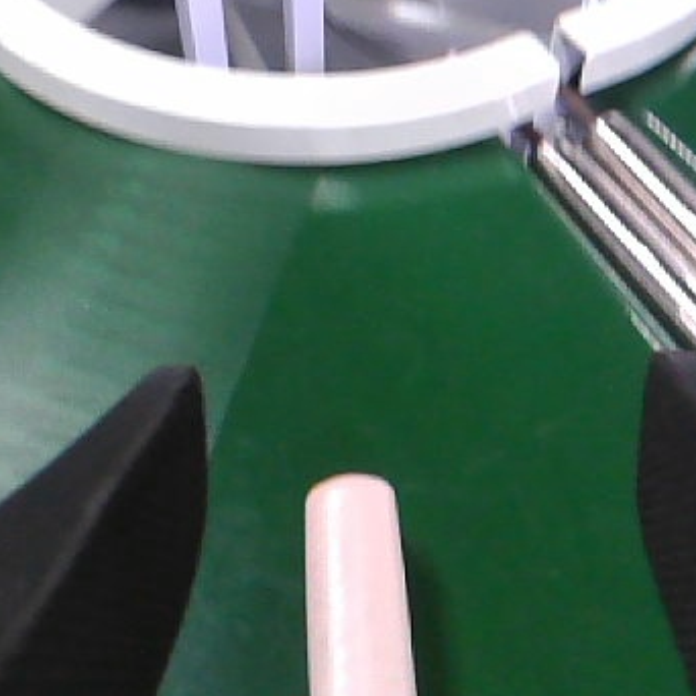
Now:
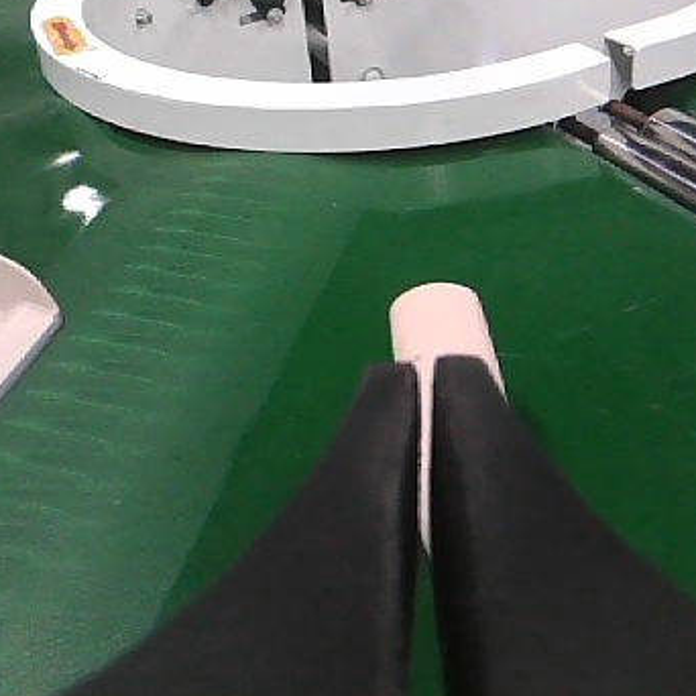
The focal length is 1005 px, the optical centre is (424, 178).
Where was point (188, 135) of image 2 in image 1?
[100, 120]
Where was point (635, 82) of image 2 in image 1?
[584, 84]
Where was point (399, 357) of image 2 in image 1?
[312, 580]
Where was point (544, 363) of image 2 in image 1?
[454, 502]
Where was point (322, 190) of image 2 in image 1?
[245, 216]
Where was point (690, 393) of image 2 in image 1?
[587, 556]
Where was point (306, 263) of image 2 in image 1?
[225, 332]
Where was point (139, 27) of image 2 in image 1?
out of view
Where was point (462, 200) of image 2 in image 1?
[391, 245]
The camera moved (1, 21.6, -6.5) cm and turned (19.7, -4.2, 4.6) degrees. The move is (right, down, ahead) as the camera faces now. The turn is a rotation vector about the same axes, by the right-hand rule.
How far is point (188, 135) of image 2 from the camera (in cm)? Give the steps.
Match in image 1: (100, 120)
Lens distortion: small
Without the rotation = (100, 120) rotated by (-19.7, 4.2, -4.6) degrees = (178, 495)
Shift in y = 495 - 135 = 360 px
Pixels from centre = 495 - 178 = 317 px
Depth = (focal length * move down - pixels from centre * move ahead) / shift = (1005 * 21.6 - 317 * (-6.5)) / 360 = (21708 - (-2060.5)) / 360 = 23768.5 / 360 = 66.0 cm
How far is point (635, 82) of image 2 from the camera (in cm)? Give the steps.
Match in image 1: (584, 84)
Lens distortion: small
Without the rotation = (584, 84) rotated by (-19.7, 4.2, -4.6) degrees = (672, 420)
Shift in y = 420 - 82 = 338 px
Pixels from centre = 420 - 178 = 242 px
Depth = (focal length * move down - pixels from centre * move ahead) / shift = (1005 * 21.6 - 242 * (-6.5)) / 338 = (21708 - (-1573)) / 338 = 23281 / 338 = 68.9 cm
